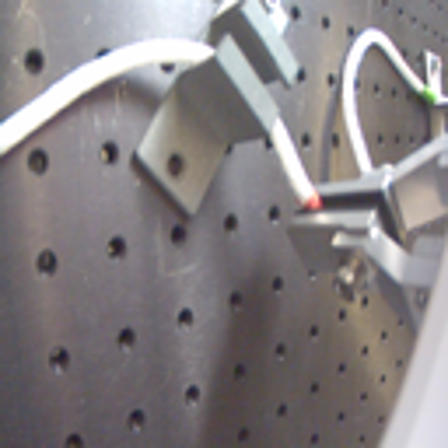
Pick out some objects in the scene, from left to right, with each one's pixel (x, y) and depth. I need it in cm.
1. white cable: [36, 113]; 9.9 cm
2. gray metal bracket: [218, 103]; 12.4 cm
3. white cable: [365, 40]; 20.0 cm

